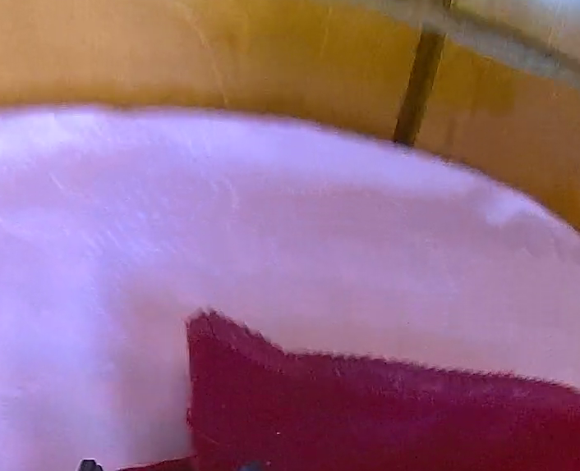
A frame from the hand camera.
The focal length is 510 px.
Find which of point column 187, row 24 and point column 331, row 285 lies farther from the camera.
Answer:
Point column 187, row 24.
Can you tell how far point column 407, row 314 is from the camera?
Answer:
It's roughly 9.7 in from the lens.
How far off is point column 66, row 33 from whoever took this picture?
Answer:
Approximately 14.3 in.
